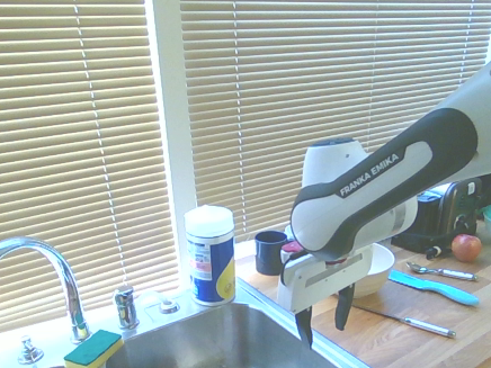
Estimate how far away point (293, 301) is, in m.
0.69
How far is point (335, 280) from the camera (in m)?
0.73
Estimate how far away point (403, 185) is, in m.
0.45
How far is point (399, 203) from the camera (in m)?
0.47
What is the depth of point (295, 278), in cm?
67.4
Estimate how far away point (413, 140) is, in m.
0.43
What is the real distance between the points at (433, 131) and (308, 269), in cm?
31.1
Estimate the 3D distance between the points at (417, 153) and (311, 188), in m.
0.15
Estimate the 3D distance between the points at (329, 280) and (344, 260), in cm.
4.2
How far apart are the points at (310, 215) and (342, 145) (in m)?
0.14
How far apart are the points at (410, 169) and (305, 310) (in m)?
0.34
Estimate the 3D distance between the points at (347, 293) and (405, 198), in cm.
34.7
